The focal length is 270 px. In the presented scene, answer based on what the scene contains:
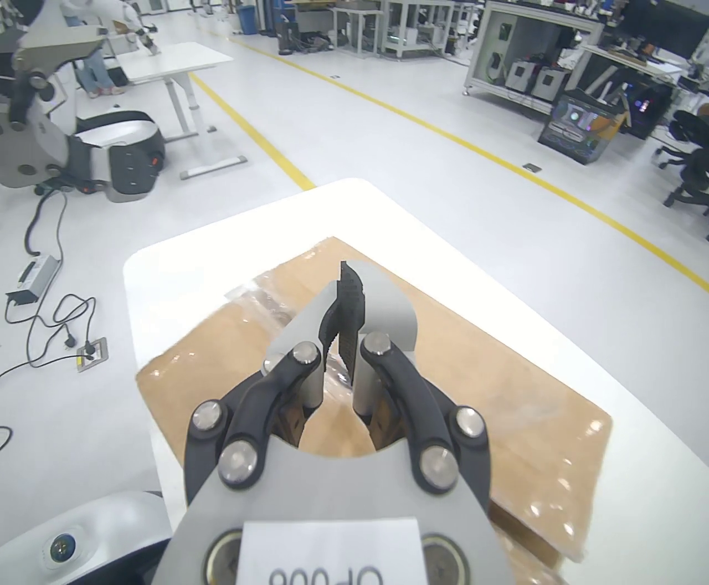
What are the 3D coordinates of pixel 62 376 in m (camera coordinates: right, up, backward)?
(-1.064, -0.351, -0.952)

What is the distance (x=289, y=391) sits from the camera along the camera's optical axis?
7.5cm

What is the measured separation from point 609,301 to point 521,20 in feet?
9.853

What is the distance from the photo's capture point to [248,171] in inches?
72.35

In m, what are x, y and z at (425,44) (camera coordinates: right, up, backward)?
(1.329, 3.822, -3.964)

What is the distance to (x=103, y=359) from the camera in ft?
3.299

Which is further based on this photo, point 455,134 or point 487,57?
point 487,57

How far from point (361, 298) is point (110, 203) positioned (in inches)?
84.52

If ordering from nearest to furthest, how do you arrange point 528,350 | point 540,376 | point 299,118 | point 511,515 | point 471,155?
point 511,515 → point 540,376 → point 528,350 → point 471,155 → point 299,118

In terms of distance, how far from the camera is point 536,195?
5.690ft

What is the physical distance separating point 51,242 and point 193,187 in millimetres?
815

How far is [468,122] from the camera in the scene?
8.133 ft

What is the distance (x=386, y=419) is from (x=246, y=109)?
3.187 m

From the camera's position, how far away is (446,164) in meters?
1.963

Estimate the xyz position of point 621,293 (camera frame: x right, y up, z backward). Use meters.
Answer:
(1.427, -0.049, -1.237)

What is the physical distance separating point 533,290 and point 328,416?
1.419m

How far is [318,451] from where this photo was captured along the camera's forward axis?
0.178 m

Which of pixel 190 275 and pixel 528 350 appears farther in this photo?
pixel 190 275

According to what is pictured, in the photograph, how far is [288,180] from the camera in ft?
5.805

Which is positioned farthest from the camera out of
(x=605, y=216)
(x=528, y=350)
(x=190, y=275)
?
(x=605, y=216)

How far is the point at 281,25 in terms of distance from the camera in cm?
393.8

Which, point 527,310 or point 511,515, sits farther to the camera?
point 527,310

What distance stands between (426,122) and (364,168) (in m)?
1.104
